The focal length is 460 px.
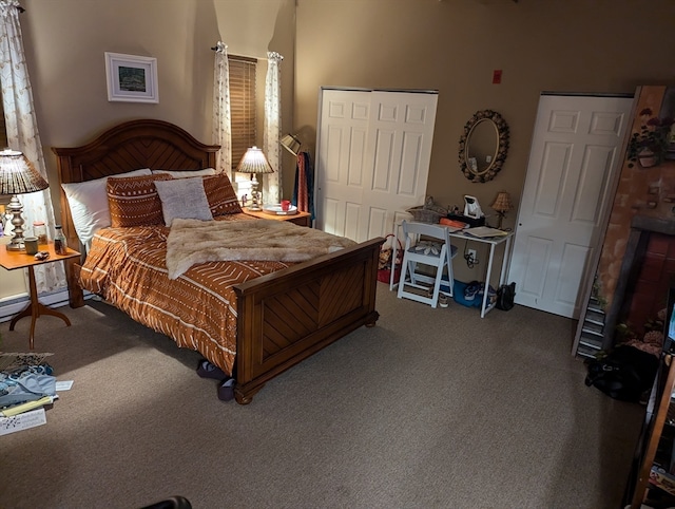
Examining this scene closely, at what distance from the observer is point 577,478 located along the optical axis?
7.55 feet

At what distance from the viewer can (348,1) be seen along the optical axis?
187 inches

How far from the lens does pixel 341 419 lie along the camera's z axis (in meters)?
2.64

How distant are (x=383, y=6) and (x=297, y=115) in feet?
4.98

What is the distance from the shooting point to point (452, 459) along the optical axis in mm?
2381

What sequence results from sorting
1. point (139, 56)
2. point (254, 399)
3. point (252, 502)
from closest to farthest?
point (252, 502) < point (254, 399) < point (139, 56)

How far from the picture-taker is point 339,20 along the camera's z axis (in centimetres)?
488

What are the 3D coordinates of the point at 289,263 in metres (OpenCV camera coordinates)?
(-0.32, 0.06, 3.10)

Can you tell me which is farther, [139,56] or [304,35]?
[304,35]

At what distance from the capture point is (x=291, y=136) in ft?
17.3

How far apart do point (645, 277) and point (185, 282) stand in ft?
10.4

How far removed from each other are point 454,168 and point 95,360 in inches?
135

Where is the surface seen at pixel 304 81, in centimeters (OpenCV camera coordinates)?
(-38, -197, 531)

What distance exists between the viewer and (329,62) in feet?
16.6

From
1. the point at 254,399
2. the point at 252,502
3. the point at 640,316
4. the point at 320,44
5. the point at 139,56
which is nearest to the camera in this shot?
the point at 252,502

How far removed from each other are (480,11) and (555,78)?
896 mm

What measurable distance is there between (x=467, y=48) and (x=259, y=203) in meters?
2.53

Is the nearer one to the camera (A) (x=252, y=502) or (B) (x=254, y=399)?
(A) (x=252, y=502)

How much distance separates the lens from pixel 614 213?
3377 millimetres

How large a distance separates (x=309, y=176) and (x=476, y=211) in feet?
6.44

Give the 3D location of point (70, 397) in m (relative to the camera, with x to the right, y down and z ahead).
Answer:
(-1.54, 0.83, 2.69)

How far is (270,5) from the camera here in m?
4.88
